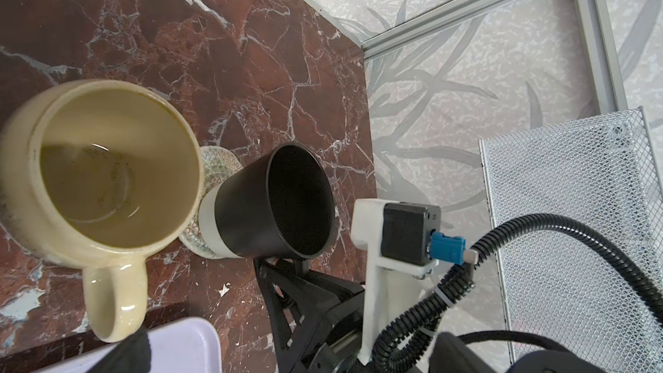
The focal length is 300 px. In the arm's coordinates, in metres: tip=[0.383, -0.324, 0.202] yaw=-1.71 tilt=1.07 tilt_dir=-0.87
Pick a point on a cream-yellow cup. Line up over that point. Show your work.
Cream-yellow cup: pixel (95, 168)
Spot straight below the gripper: (128, 315)
Gap right in the image ~ -0.005 m
Gap up in the image ~ 0.088 m
Image right, in the arm's axes = (cos(yaw), sin(yaw)) = (cos(-1.71), sin(-1.71)) = (-0.139, -0.990)
Image up, in the arm's axes = (-sin(yaw), cos(yaw)) = (0.990, -0.139)
Move = gap right * image right + gap up * image up = -0.005 * (-0.139, -0.990) + 0.088 * (0.990, -0.139) = (0.088, -0.007) m
Target = tip + move = (0.383, -0.324) + (0.088, -0.007) = (0.471, -0.331) m
Distance to move = sqrt(0.088**2 + (-0.007)**2) = 0.088 m
Already lined up (within 0.02 m)? 0.088 >= 0.02, so no
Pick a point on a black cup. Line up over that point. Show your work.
Black cup: pixel (278, 231)
Spot straight below the gripper: (128, 315)
Gap right in the image ~ 0.082 m
Gap up in the image ~ 0.045 m
Image right, in the arm's axes = (cos(yaw), sin(yaw)) = (cos(-1.71), sin(-1.71)) = (-0.139, -0.990)
Image up, in the arm's axes = (-sin(yaw), cos(yaw)) = (0.990, -0.139)
Move = gap right * image right + gap up * image up = 0.082 * (-0.139, -0.990) + 0.045 * (0.990, -0.139) = (0.033, -0.087) m
Target = tip + move = (0.383, -0.324) + (0.033, -0.087) = (0.416, -0.411) m
Distance to move = sqrt(0.033**2 + (-0.087)**2) = 0.093 m
Already lined up (within 0.02 m)? 0.093 >= 0.02, so no
